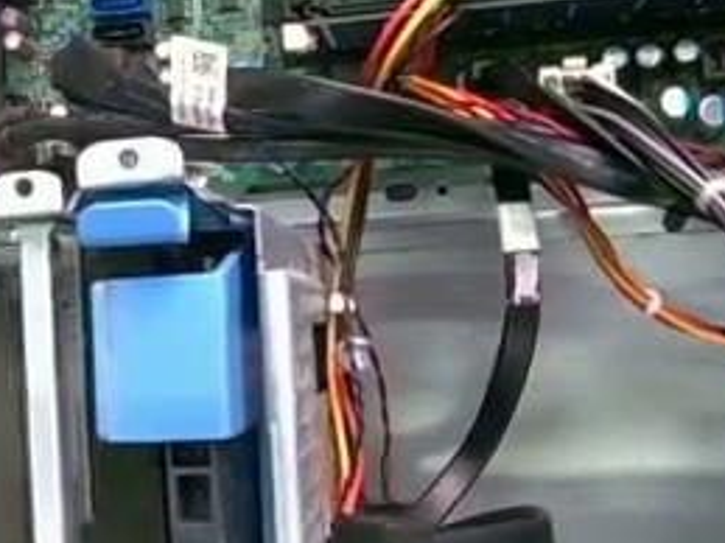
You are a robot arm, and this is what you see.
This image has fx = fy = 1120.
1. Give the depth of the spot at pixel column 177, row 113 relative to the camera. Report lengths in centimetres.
24.9 centimeters
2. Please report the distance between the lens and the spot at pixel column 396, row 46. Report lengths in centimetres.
24.9 centimeters
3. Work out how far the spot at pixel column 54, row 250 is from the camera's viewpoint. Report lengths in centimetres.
18.0 centimeters
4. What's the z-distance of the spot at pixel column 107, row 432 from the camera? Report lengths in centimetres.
17.2 centimeters
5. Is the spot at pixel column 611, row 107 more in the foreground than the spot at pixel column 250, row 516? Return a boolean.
false
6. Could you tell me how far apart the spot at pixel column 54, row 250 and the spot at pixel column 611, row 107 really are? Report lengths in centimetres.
13.8 centimeters
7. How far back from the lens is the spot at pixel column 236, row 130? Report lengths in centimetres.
24.8 centimeters
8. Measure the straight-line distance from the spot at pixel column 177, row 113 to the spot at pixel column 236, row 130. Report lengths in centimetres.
1.4 centimeters
